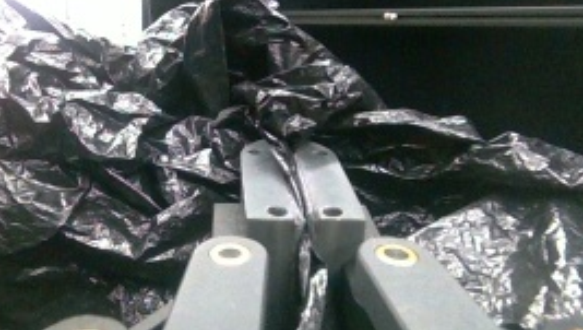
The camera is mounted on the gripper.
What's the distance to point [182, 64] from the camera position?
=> 0.13 m
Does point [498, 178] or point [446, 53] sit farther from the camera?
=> point [446, 53]
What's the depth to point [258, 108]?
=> 0.12 m
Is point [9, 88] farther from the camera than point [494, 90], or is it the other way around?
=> point [494, 90]
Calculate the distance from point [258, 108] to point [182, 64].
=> 0.03 m
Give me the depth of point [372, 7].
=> 1.26 m
